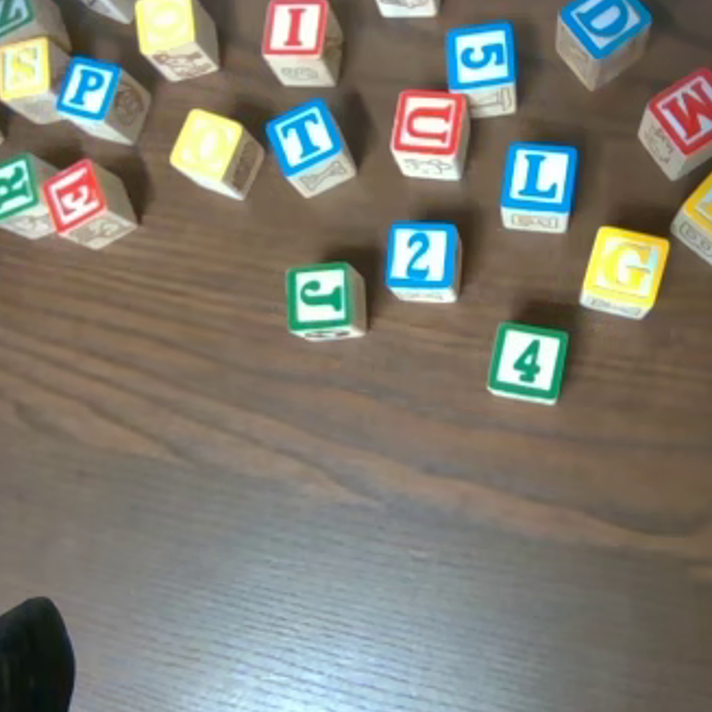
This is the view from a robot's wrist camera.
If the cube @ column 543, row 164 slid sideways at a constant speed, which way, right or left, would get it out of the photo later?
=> Left
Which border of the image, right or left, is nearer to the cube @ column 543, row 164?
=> Right
